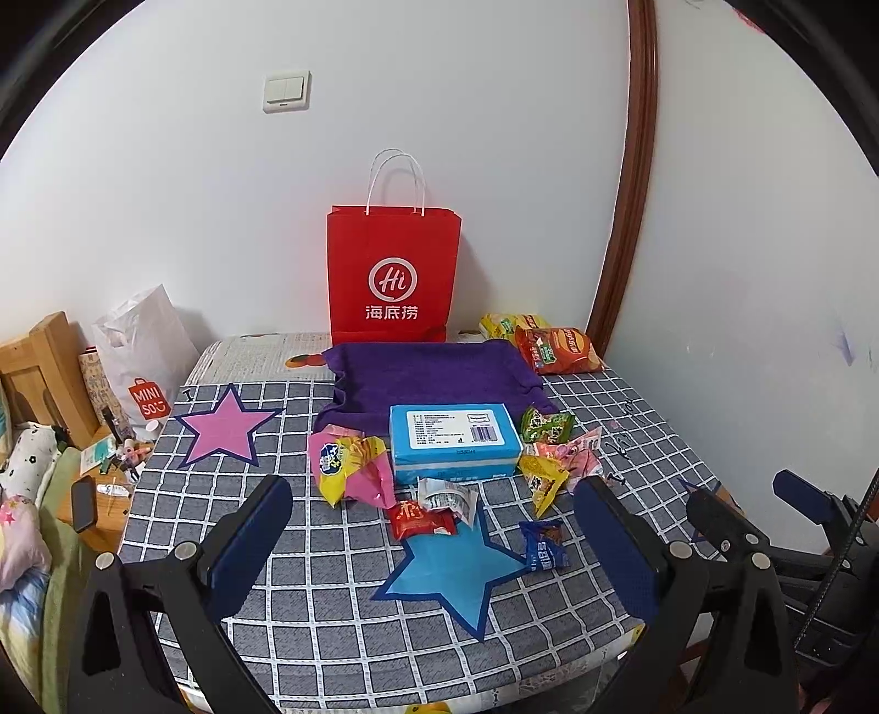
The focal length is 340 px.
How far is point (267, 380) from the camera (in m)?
0.547
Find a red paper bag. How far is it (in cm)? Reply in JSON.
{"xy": [393, 275], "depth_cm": 56.6}
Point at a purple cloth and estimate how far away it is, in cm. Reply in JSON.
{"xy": [434, 379], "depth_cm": 59.2}
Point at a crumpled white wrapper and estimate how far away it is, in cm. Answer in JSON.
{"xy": [448, 497], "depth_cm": 34.9}
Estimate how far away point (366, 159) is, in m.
0.531
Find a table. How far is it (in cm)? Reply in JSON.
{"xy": [341, 621], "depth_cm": 24.4}
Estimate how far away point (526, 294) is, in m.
0.793
